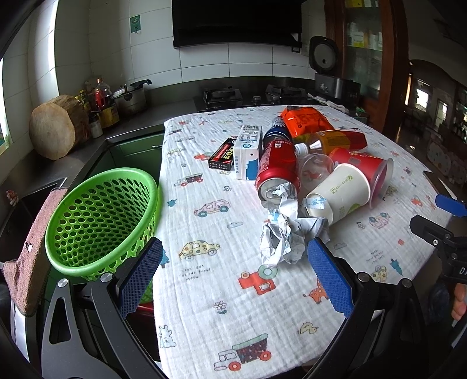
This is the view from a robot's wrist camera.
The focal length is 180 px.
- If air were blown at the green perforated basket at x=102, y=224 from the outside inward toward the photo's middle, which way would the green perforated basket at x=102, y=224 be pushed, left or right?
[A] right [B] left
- [A]
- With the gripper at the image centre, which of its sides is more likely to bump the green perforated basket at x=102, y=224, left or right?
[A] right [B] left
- [B]
